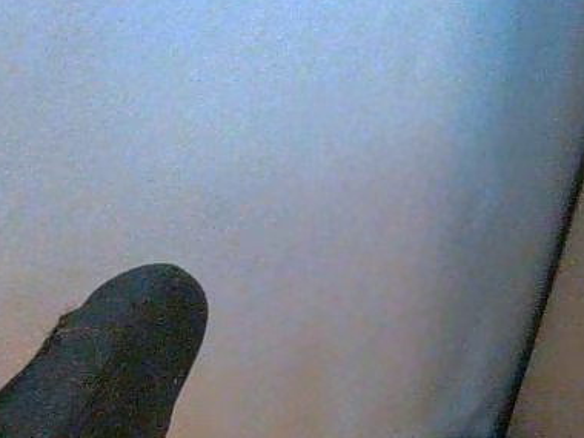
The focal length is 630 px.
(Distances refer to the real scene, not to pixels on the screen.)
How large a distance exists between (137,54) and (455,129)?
0.200 meters

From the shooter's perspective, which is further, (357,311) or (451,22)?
(357,311)

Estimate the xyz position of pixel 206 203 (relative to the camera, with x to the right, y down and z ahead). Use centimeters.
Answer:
(-3.8, -0.6, 29.1)

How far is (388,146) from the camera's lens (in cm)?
34.2

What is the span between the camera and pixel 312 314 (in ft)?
1.277

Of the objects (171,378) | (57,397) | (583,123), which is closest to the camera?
(57,397)

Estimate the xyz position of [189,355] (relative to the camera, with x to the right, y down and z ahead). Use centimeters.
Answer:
(-1.6, 2.2, 10.0)

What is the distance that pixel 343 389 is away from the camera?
0.465 meters

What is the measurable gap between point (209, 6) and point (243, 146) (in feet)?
0.206

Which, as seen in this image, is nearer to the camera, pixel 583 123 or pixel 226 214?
pixel 226 214

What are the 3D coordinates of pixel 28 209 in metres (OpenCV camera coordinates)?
(-0.097, -0.003, 0.245)

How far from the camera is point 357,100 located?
31.1 centimetres

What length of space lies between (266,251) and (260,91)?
0.301 ft

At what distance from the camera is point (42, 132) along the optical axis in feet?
0.769

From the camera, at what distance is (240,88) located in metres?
0.269

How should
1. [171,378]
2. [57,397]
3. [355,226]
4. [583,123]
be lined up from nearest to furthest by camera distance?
[57,397] < [171,378] < [355,226] < [583,123]

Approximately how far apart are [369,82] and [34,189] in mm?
158

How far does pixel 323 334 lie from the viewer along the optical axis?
40.8 cm

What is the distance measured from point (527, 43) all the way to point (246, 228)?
0.653 feet

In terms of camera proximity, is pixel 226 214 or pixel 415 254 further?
pixel 415 254

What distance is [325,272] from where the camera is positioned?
373 millimetres

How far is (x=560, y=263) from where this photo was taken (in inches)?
21.13
